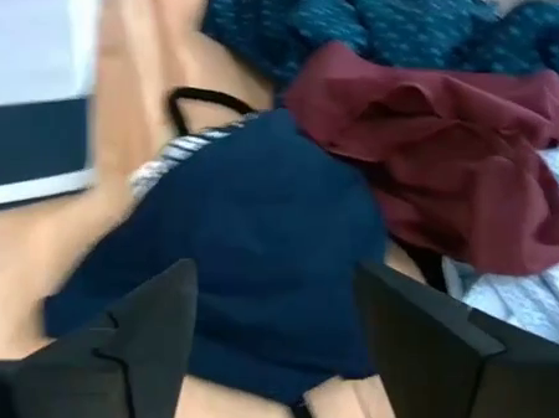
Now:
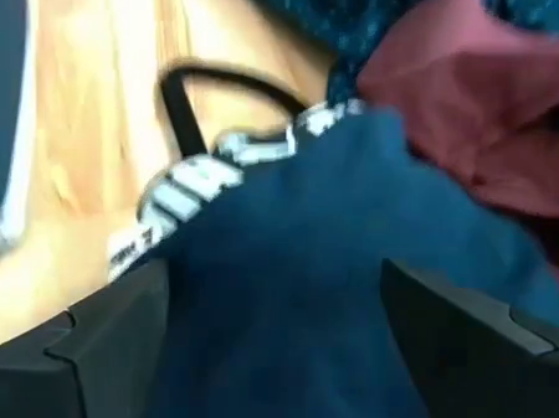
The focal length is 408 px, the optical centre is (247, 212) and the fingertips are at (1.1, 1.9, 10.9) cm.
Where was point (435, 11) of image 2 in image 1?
[320, 55]
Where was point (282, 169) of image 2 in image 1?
[223, 141]
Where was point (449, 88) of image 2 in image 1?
[321, 98]
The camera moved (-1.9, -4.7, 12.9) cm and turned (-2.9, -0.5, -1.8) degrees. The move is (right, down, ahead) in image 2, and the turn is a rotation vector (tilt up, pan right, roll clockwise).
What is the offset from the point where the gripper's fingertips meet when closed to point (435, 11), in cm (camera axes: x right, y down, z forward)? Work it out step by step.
In image 1: (320, 55)
Lens distortion: small
With the camera's turn undone = (320, 55) rotated by (2.9, 0.5, 1.8) degrees = (331, 33)
Disparity in x = 331 − 435 = -104 px
Pixels from centre = 331 − 247 = 84 px
Depth = (focal length × move right − pixels from centre × move ahead) / disparity = (408 × (-1.9) − 84 × 12.9) / (-104) = (-775.2 − 1083.6) / (-104) = -1858.8 / (-104) = 17.9 cm
Right of the camera ≈ 8.4 cm
Down from the camera ≈ -8.9 cm
From the fingertips = (right, down, depth) − fingertips = (8.4, -8.9, 17.9) − (1.1, 1.9, 10.9) = (7.3, -10.8, 7.0) cm
Would the fingertips close on that exact spot? no
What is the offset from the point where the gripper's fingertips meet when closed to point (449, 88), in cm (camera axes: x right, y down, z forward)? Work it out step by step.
In image 1: (321, 98)
Lens distortion: small
With the camera's turn undone = (321, 98) rotated by (2.9, 0.5, 1.8) degrees = (330, 78)
Disparity in x = 330 − 449 = -119 px
Pixels from centre = 330 − 247 = 83 px
Depth = (focal length × move right − pixels from centre × move ahead) / disparity = (408 × (-1.9) − 83 × 12.9) / (-119) = (-775.2 − 1070.7) / (-119) = -1845.9 / (-119) = 15.5 cm
Right of the camera ≈ 7.8 cm
Down from the camera ≈ -4.8 cm
From the fingertips = (right, down, depth) − fingertips = (7.8, -4.8, 15.5) − (1.1, 1.9, 10.9) = (6.7, -6.7, 4.6) cm
Would the fingertips close on that exact spot? no
